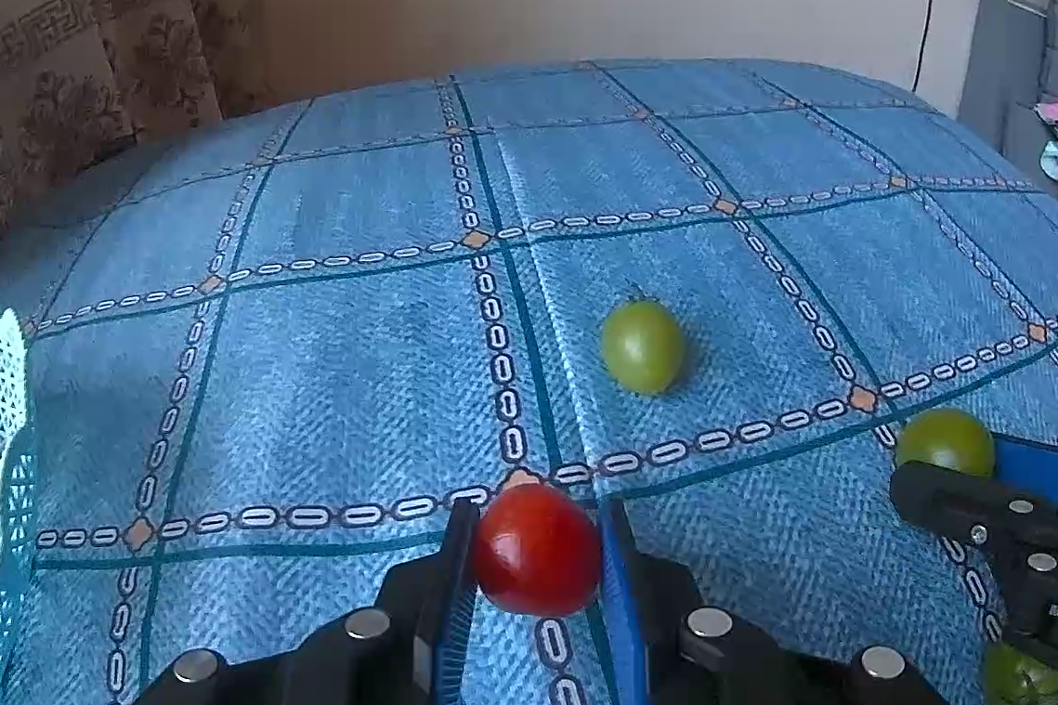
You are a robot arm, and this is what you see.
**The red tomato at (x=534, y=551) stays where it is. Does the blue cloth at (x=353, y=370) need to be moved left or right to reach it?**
right

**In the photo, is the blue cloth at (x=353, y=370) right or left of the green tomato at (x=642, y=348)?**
left

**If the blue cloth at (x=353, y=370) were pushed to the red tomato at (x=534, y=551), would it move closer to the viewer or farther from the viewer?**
closer

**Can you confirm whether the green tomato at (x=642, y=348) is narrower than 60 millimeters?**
Yes

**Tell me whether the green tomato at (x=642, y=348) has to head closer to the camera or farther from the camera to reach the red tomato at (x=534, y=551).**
closer

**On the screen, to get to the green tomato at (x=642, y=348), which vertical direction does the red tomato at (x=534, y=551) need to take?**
up

